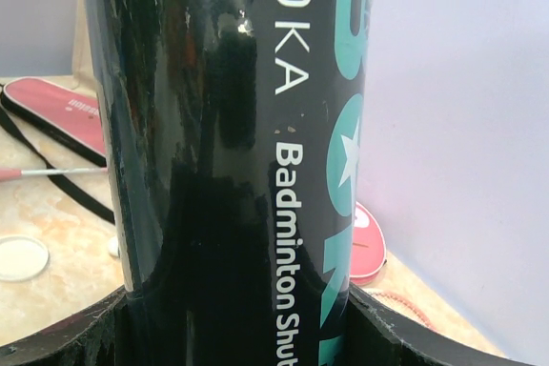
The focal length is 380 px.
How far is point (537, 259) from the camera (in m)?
0.57
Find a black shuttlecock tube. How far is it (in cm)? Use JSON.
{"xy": [231, 99], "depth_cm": 7.1}
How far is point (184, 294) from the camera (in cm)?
8.6
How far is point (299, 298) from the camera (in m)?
0.09
